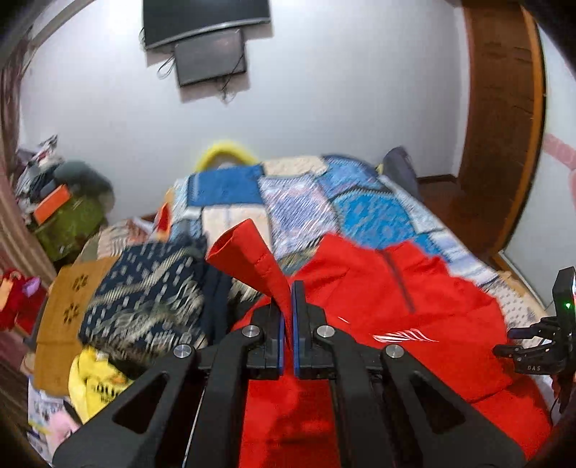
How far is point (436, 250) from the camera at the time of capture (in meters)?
0.467

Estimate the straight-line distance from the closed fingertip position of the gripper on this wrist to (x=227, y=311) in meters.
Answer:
0.205

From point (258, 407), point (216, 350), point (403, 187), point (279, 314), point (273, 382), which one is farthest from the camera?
point (403, 187)

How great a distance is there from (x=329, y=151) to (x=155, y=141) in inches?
45.25

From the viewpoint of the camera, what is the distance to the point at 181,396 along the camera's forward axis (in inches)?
1.80

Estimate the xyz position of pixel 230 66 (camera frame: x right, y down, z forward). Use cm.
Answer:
(-31.3, -89.2, 91.6)

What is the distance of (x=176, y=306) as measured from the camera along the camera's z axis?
263 millimetres

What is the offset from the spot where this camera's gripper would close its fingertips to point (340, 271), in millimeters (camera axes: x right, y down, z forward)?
(87, 31, 229)

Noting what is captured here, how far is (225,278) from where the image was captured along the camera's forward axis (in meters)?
0.354

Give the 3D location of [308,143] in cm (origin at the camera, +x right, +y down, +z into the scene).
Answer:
(13.1, -57.5, 136.1)

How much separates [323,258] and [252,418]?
275 mm

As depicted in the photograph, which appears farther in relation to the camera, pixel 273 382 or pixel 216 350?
pixel 273 382

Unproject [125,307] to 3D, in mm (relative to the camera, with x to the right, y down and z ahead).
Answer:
(-214, 99, 219)

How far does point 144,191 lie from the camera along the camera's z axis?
127.6 cm

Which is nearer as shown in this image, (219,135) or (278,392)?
(278,392)

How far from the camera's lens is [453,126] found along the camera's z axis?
1.443 m

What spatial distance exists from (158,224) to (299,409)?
527mm

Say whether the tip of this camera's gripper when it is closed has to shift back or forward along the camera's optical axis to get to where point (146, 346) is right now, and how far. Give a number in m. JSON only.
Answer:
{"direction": "forward", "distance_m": 0.059}

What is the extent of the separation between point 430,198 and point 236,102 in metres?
1.606

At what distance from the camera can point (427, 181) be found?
1.732 metres

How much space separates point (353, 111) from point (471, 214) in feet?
4.079

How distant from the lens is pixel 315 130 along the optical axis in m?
1.313

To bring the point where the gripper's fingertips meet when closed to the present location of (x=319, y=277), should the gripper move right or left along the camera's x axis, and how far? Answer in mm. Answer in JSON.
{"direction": "right", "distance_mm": 51}

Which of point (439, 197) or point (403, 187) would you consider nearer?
point (403, 187)

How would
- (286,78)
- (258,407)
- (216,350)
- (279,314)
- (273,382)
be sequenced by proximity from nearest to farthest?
1. (216,350)
2. (279,314)
3. (258,407)
4. (273,382)
5. (286,78)

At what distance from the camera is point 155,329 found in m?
0.203

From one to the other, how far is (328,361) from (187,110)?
1400 millimetres
